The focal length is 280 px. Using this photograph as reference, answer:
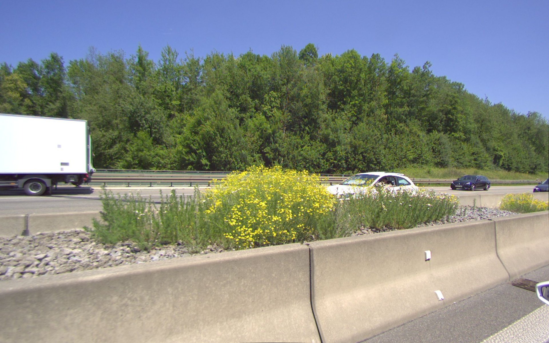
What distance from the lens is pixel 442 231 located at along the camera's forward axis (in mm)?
3589

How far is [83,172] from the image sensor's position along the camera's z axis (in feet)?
44.6

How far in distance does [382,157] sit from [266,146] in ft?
53.7

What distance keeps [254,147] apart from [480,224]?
37.4m

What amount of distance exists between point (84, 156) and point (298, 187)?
14.2 metres

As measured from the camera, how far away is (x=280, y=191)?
3576 millimetres

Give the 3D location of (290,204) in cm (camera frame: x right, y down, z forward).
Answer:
(15, 32, 303)

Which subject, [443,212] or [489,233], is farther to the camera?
[443,212]

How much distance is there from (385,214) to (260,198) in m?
1.88

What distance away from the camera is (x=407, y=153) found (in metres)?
45.6

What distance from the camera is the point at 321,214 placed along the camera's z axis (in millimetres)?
3117

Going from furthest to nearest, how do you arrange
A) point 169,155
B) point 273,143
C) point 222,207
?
point 273,143 → point 169,155 → point 222,207

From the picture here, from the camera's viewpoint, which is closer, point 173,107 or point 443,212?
point 443,212

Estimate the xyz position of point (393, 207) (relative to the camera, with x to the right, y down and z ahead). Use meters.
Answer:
(1.72, 0.49, 4.14)

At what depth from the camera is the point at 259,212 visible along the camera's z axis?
3.01m

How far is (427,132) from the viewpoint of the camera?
53206 millimetres

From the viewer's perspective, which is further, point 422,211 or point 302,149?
point 302,149

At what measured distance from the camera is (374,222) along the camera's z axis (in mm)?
4149

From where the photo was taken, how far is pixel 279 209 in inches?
134

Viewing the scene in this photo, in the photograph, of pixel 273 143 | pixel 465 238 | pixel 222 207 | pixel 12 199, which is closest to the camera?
pixel 222 207

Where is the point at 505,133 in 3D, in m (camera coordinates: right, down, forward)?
(64.93, -10.88, 79.79)

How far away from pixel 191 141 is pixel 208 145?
2.18 m

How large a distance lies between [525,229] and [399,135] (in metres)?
47.2
